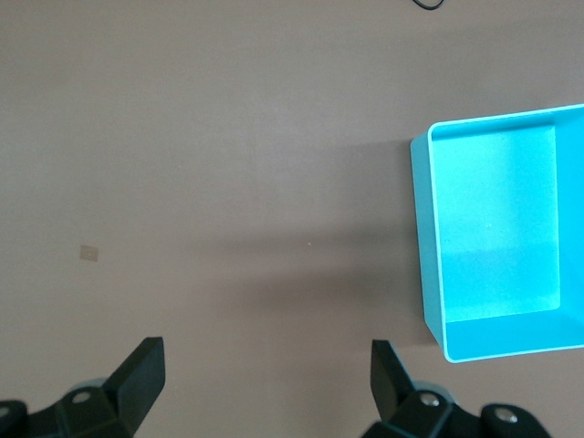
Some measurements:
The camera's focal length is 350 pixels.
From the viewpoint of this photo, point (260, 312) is 57.4cm away.
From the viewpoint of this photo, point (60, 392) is 59.6cm away.
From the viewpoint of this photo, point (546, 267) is 55.8cm away.
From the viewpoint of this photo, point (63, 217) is 55.9cm away.
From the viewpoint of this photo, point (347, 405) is 59.2cm away.
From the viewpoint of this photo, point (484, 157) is 53.7cm away.
